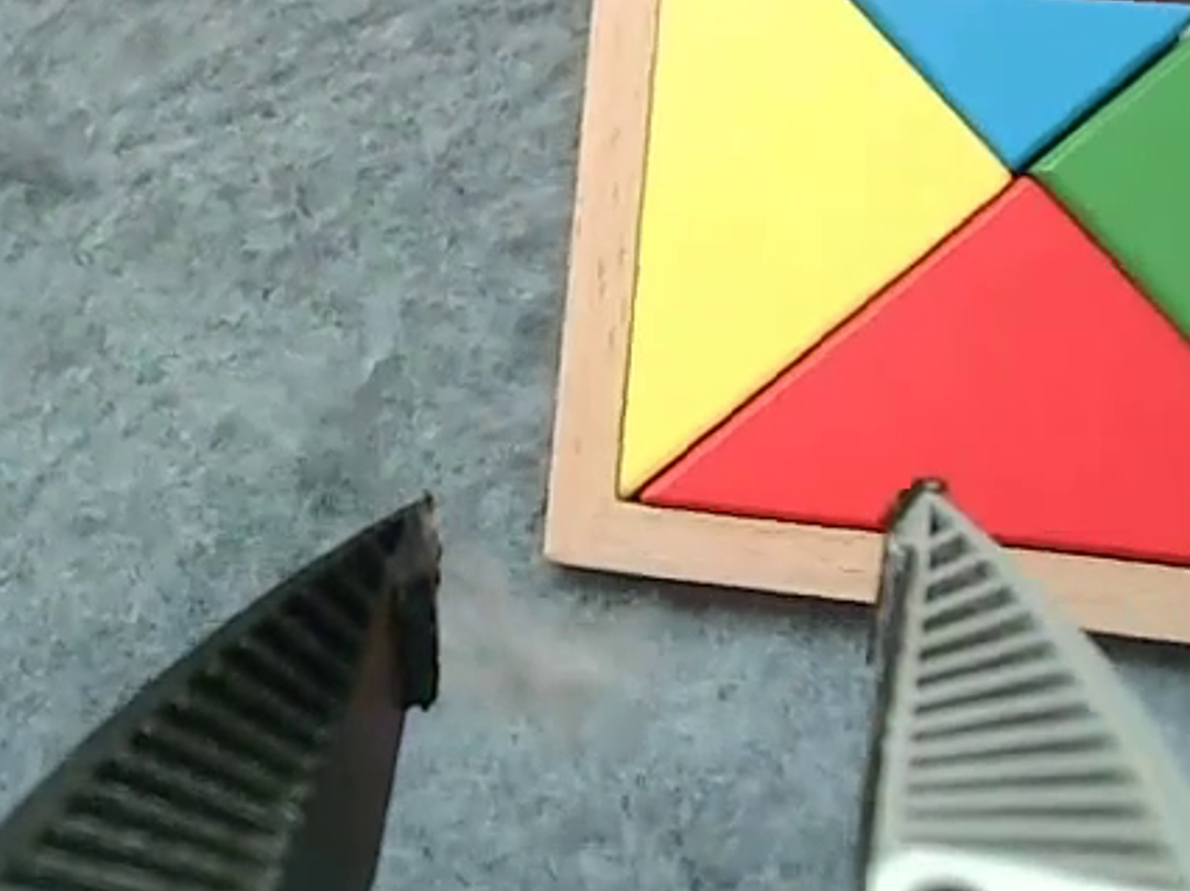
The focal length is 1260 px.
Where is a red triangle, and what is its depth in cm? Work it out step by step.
Location: (1015, 370)
Edges: (1021, 543), (1059, 207)
Apparent span = √((1059 − 1021)² + (543 − 207)²) = 338 px
Real span ≈ 4.4 cm
Distance = focal length × real span ÷ apparent span = 1260 × 4.4 ÷ 338 = 16.4 cm
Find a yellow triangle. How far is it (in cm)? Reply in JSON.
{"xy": [808, 166], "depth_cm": 16.9}
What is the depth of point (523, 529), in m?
0.179
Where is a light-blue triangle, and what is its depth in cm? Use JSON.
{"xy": [1020, 62], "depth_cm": 16.7}
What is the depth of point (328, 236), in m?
0.187
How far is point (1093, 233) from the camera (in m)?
0.164
